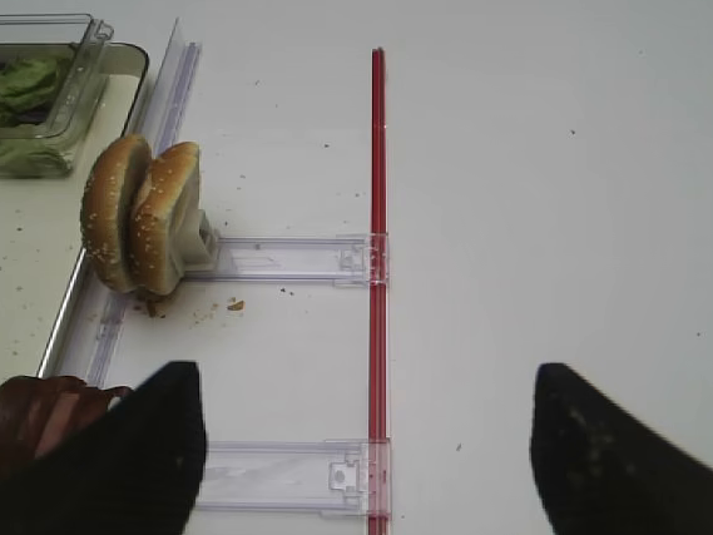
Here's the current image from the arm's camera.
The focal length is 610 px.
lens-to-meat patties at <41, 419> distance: 28.5cm
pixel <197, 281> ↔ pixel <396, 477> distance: 17.6cm
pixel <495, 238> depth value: 41.8cm
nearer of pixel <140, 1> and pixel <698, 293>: Pixel <698, 293>
